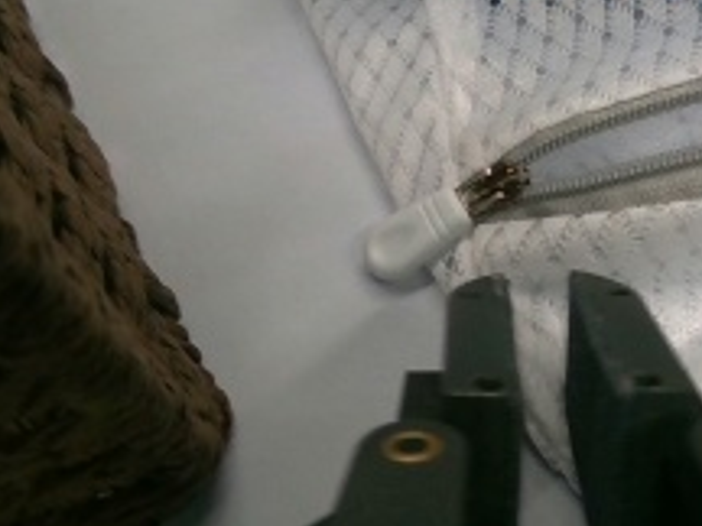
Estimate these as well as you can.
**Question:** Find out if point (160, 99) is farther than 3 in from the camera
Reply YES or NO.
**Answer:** YES

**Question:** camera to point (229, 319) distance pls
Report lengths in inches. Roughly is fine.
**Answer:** 5 in

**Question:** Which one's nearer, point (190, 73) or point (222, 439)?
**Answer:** point (222, 439)

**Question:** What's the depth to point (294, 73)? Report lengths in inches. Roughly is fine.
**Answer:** 6 in

